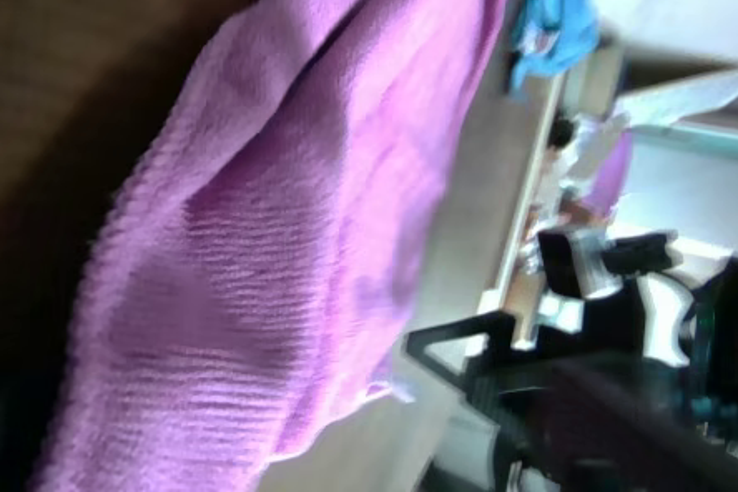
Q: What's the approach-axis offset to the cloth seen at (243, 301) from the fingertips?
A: 1.5 cm
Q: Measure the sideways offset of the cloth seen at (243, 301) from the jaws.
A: 0.8 cm left
